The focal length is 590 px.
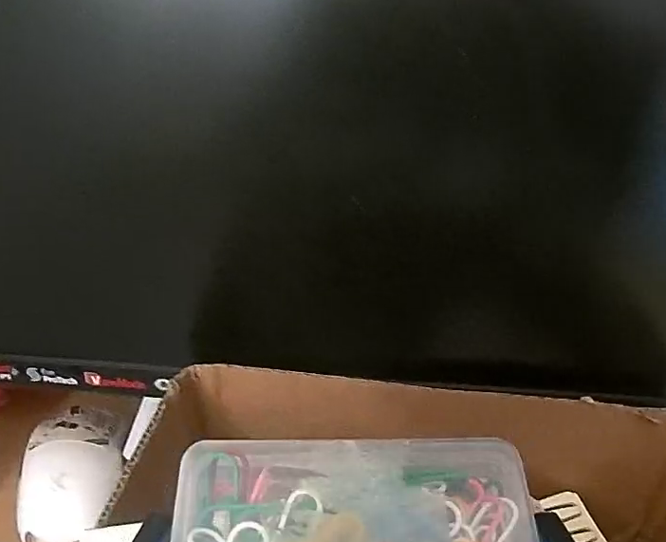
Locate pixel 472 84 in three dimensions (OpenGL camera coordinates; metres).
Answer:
(0.045, 0.063, -0.185)

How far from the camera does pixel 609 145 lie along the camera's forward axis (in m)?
0.190

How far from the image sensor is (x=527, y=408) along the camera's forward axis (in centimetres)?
22.8

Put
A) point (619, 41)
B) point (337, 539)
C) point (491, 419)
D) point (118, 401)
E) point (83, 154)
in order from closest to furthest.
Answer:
point (337, 539)
point (619, 41)
point (83, 154)
point (491, 419)
point (118, 401)

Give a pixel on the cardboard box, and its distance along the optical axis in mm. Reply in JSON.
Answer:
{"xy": [638, 453], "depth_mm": 231}

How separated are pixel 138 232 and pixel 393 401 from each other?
0.393ft

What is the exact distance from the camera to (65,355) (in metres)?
0.239

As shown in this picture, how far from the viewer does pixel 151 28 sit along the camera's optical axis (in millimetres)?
179

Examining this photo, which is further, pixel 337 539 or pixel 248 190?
pixel 248 190

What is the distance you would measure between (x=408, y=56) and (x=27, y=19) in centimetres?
13.3

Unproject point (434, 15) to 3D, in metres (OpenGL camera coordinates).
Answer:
(0.031, 0.083, -0.175)

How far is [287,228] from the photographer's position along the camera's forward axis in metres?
0.211

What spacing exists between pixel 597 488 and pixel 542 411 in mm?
58

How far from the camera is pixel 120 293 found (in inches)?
8.86

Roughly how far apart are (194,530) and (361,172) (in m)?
0.137

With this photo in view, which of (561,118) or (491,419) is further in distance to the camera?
(491,419)

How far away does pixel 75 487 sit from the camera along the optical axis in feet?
0.868

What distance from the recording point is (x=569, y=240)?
0.682 ft
